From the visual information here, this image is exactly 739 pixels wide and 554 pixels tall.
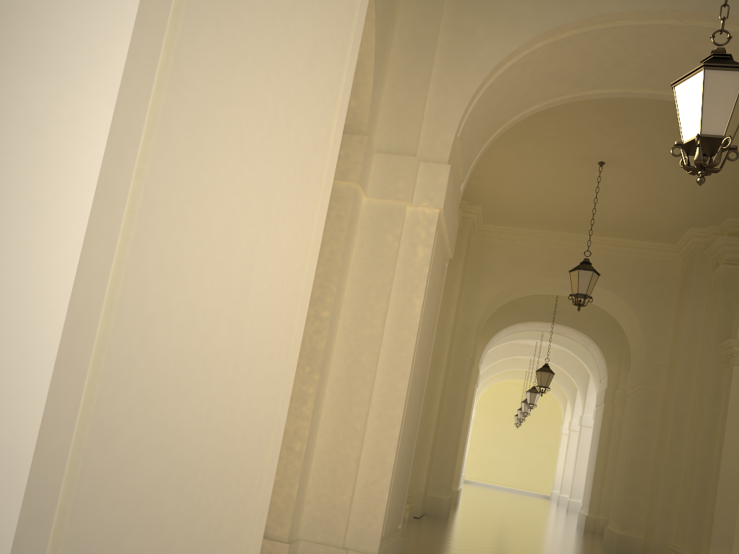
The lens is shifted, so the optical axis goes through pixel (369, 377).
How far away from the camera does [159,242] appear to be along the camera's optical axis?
1481 millimetres

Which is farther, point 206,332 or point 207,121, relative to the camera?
point 206,332

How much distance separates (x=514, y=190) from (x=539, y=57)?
20.2 feet

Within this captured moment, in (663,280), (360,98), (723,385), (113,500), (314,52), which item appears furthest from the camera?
(663,280)

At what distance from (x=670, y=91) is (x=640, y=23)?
1.22 m

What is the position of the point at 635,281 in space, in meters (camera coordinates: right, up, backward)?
(5.72, 2.07, -13.60)

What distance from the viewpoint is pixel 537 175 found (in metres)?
11.4

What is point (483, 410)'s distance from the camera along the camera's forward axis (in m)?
40.1

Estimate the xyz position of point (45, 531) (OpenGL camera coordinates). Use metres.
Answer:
(-0.64, -0.31, -1.26)

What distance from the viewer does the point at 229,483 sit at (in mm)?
2108

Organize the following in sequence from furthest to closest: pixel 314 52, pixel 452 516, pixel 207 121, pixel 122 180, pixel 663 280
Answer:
pixel 452 516 > pixel 663 280 > pixel 314 52 > pixel 207 121 > pixel 122 180

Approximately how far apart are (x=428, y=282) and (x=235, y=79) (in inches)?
168

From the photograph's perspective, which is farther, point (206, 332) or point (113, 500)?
point (206, 332)

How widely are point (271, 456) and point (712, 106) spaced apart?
133 inches

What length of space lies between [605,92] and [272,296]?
246 inches

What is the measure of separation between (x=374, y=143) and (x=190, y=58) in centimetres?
465

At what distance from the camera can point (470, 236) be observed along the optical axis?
13876 mm

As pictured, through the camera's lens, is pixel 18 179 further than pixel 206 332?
No

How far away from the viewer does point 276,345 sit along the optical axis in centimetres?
233

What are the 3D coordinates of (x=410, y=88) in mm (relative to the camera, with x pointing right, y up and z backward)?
(387, 2698, -5888)

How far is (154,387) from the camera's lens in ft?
5.13

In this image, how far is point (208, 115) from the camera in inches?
63.3

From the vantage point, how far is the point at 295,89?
2.12m
